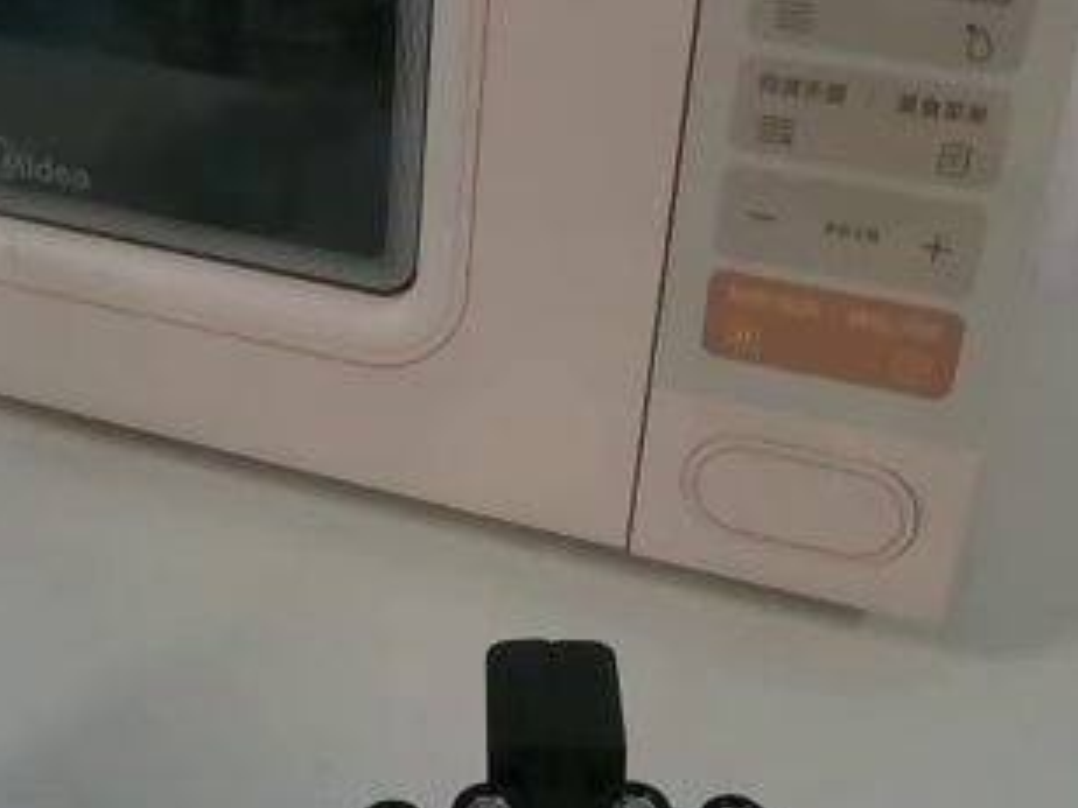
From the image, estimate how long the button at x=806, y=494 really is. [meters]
~0.057 m.
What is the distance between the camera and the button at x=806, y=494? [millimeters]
~336 mm.
